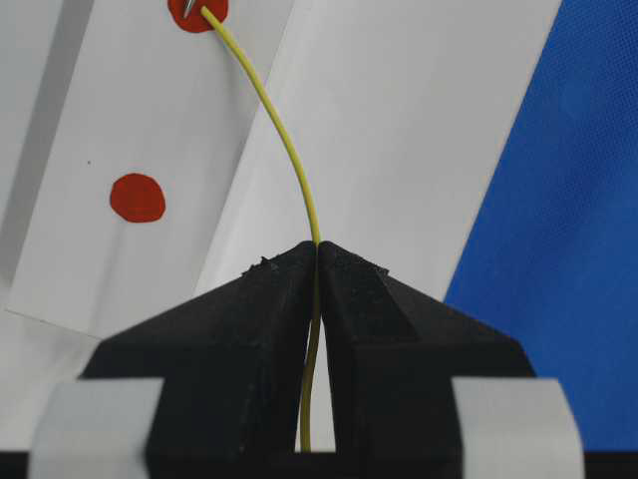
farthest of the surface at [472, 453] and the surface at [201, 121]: surface at [201, 121]
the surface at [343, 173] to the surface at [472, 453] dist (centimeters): 16
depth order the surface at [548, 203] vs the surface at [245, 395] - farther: surface at [548, 203]
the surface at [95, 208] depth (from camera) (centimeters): 19
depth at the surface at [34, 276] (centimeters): 20
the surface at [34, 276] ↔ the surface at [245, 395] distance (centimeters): 15
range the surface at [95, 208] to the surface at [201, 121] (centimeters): 4
